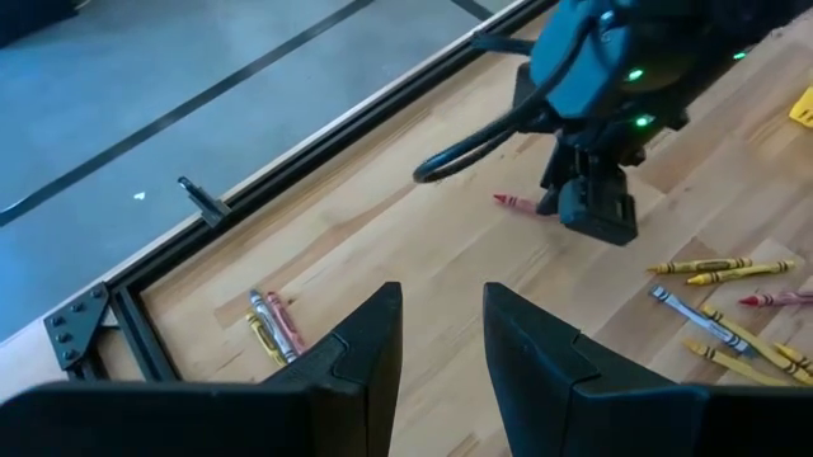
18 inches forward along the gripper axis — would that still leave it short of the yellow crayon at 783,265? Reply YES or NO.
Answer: NO
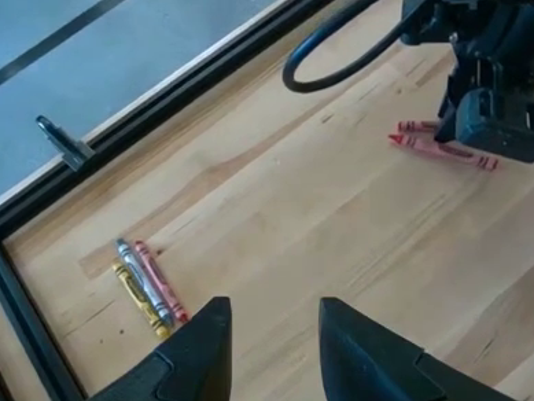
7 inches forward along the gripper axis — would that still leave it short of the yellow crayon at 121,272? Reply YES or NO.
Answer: YES
